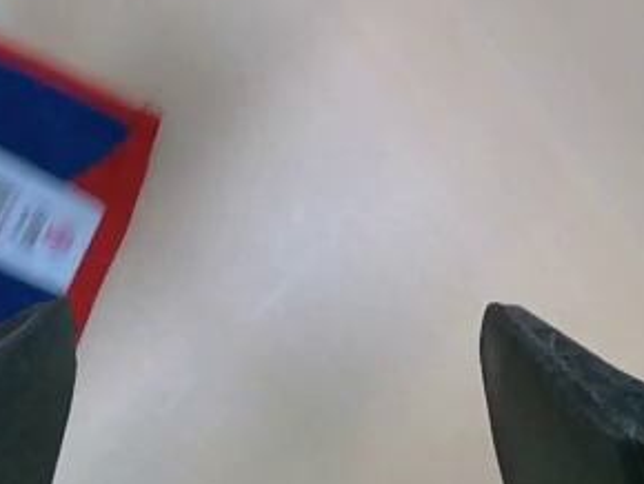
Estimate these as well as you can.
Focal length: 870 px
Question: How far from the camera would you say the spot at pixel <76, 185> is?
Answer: 28.8 cm

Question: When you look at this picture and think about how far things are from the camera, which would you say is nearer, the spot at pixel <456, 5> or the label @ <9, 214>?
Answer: the label @ <9, 214>

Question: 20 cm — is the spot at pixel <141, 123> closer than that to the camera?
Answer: no

